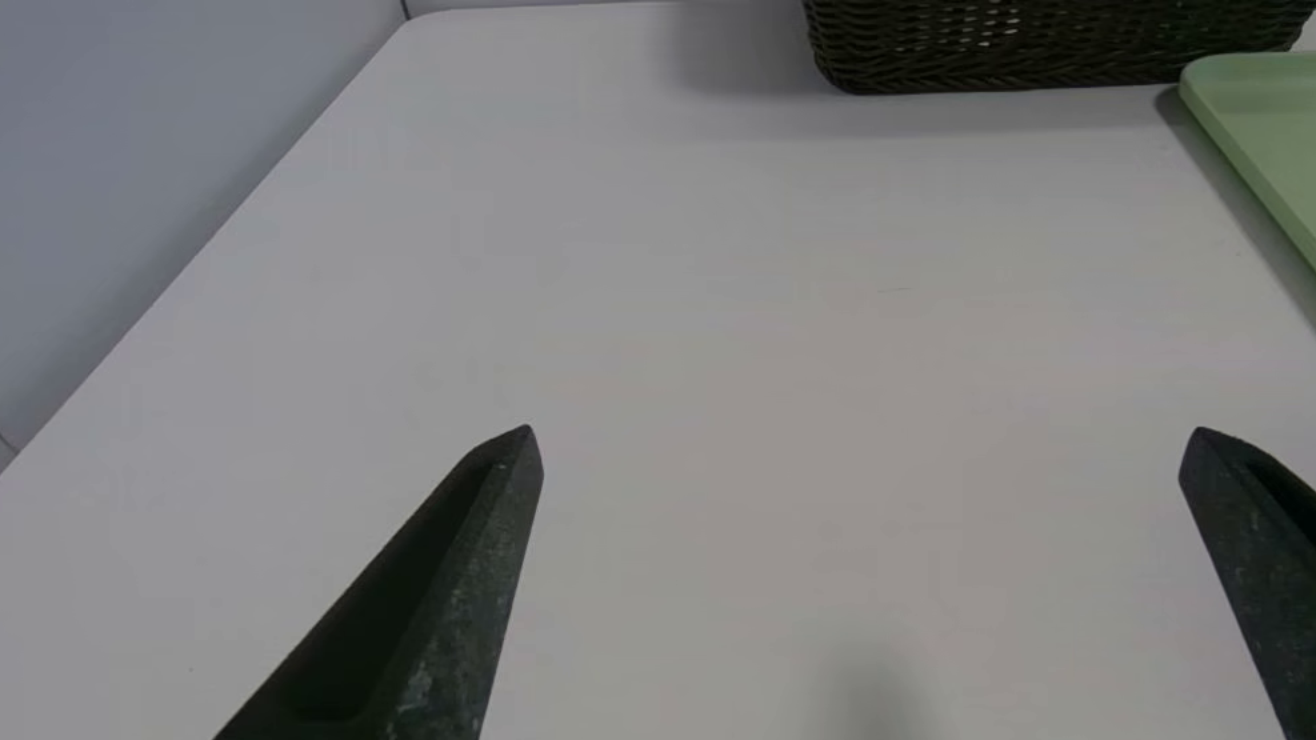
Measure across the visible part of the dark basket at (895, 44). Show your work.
Actual size ≈ 23.1 cm
Opposite edges: (812, 46), (1288, 46)
Apparent size = 1288 - 812 = 476 px
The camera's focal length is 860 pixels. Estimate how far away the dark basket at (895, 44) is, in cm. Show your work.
Depth = focal length * actual size / apparent size = 860 * 23.1 / 476 = 41.7 cm
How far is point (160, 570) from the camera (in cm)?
23.6
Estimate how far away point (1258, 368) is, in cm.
27.5
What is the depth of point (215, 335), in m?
0.31
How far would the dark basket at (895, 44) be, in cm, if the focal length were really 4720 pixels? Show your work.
Depth = focal length * actual size / apparent size = 4720 * 23.1 / 476 = 229.1 cm
